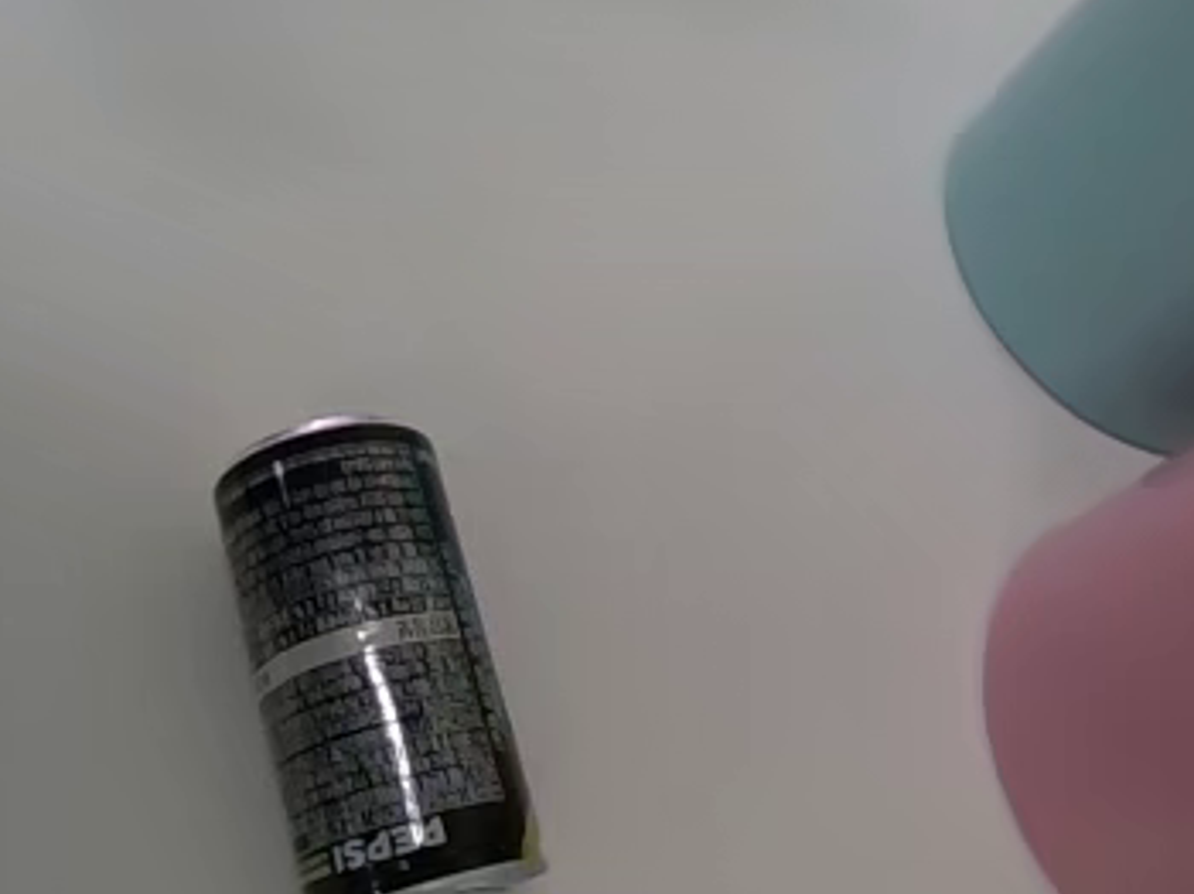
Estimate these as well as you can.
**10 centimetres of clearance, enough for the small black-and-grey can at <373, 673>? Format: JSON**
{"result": true}

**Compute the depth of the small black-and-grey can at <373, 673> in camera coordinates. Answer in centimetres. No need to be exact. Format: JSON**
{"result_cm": 27}

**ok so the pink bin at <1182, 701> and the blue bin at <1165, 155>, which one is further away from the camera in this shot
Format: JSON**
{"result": "blue bin"}

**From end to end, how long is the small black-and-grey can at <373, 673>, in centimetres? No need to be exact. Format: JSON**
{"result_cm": 10}

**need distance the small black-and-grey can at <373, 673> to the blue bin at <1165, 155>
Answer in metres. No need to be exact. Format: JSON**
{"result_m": 0.27}

